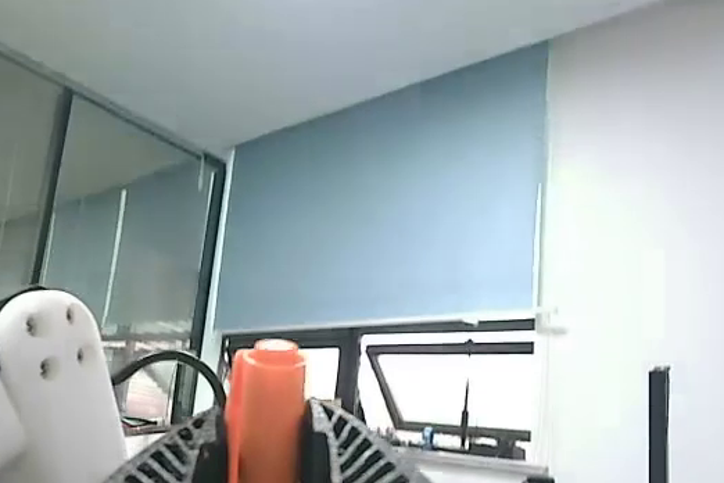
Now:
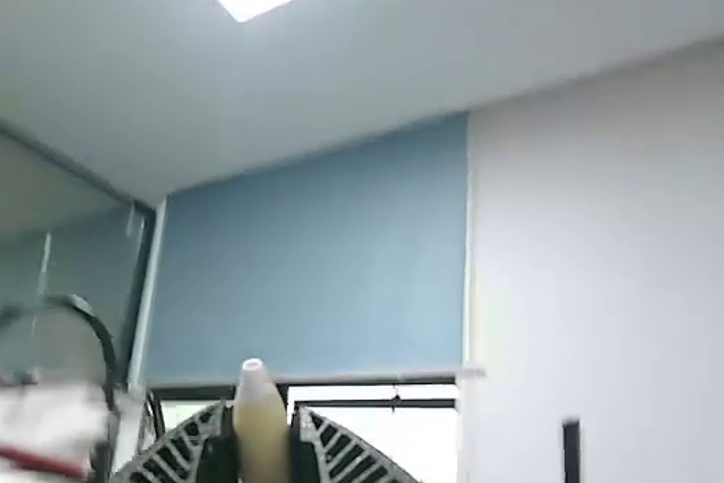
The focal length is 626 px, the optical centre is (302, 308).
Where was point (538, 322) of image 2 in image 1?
[624, 265]
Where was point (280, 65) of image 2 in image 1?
[345, 5]
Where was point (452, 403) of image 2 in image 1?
[531, 348]
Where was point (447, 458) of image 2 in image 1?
[526, 403]
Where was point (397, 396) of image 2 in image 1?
[471, 340]
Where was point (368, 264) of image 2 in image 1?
[440, 209]
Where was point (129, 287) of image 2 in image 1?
[202, 240]
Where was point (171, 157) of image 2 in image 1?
[237, 107]
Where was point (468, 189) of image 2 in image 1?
[547, 125]
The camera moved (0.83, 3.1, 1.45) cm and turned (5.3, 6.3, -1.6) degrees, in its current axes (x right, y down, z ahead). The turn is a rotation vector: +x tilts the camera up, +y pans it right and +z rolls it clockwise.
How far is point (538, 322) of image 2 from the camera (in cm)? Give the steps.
In image 1: (624, 265)
Lens distortion: small
With the camera's turn undone = (624, 265) rotated by (-5.3, -6.3, 1.6) degrees = (541, 331)
Disparity in y = 331 - 322 = 9 px, too small to triangulate
Estimated depth: about 214.1 cm
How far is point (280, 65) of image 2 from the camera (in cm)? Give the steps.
In image 1: (345, 5)
Lens distortion: small
With the camera's turn undone = (345, 5) rotated by (-5.3, -6.3, 1.6) degrees = (283, 74)
Disparity in y = 74 - 65 = 9 px, too small to triangulate
Estimated depth: about 242.1 cm
